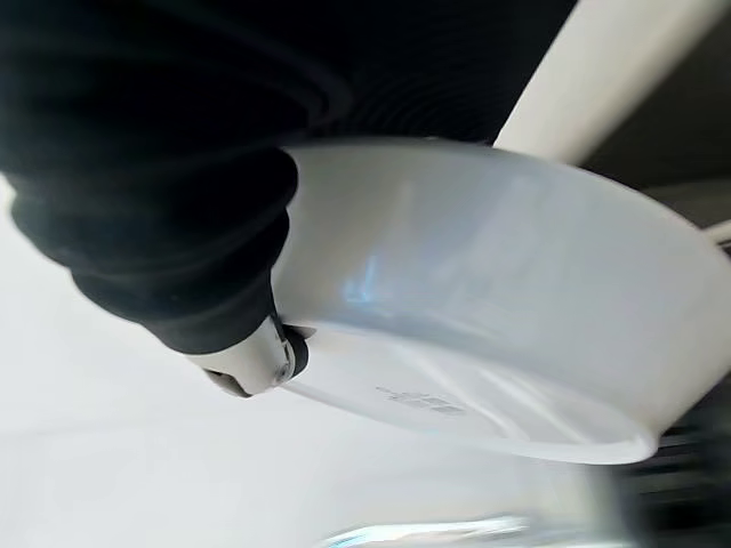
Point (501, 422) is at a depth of 147mm.
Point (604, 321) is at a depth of 76mm.
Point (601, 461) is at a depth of 153mm.
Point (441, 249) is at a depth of 72mm.
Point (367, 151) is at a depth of 79mm.
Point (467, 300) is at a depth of 73mm.
